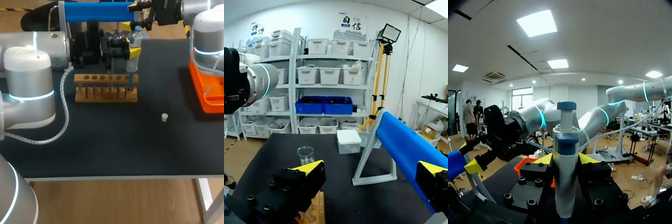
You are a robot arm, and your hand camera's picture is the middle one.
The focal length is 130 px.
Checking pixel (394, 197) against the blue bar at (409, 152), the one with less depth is the blue bar at (409, 152).
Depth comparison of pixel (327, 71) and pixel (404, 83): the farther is pixel (404, 83).
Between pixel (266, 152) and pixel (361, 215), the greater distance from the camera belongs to pixel (266, 152).
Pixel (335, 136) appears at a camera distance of 75.8 centimeters.
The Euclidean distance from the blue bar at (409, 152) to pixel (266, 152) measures 64.1 centimeters.
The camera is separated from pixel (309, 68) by 165.9 centimeters.
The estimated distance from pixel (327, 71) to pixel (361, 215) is 162.7 centimeters.
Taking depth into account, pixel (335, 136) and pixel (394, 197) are 49.6 centimeters apart.
